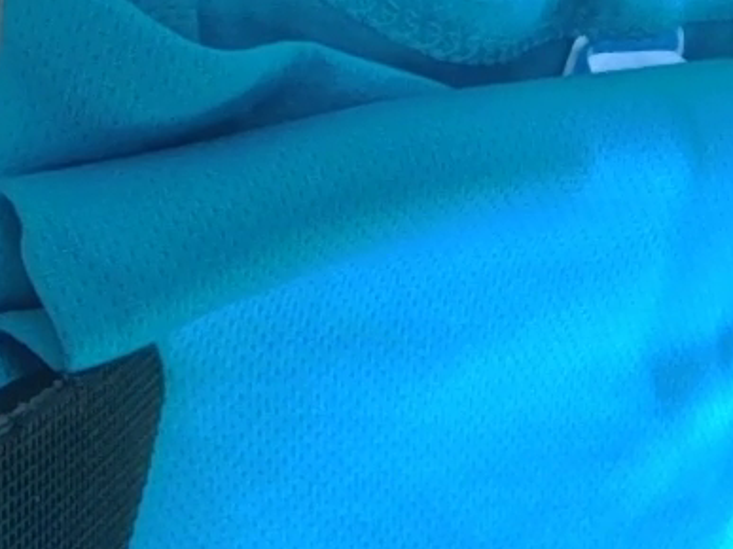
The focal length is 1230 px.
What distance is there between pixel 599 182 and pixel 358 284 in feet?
0.118

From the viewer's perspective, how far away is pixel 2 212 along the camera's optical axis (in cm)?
13.5

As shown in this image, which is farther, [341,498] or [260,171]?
[341,498]

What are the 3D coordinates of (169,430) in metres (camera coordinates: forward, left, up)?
(0.150, 0.023, -0.018)

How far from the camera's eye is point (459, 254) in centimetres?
15.5

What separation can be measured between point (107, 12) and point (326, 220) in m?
0.033

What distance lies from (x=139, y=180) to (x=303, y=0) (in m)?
0.031

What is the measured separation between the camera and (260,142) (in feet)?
0.469

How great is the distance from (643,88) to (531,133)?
2.5cm

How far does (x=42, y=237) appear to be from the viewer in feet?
0.429

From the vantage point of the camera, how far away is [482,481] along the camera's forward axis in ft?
0.583

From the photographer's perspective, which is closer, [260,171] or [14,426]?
[14,426]

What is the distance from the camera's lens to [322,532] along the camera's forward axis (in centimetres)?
16.6

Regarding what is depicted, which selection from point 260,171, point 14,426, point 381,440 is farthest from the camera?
point 381,440

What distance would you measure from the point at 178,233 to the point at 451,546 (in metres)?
0.069

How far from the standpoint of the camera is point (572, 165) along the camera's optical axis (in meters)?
0.158

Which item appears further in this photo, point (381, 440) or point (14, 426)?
point (381, 440)

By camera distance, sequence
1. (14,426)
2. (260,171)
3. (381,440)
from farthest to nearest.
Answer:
(381,440)
(260,171)
(14,426)

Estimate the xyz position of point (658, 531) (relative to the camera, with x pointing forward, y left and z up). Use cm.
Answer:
(20.1, -4.8, -4.2)

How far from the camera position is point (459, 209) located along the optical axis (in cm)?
15.1

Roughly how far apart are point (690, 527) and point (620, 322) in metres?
0.048

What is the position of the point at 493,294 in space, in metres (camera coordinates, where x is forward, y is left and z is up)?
(0.162, -0.017, -0.003)

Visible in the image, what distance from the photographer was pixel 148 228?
134mm
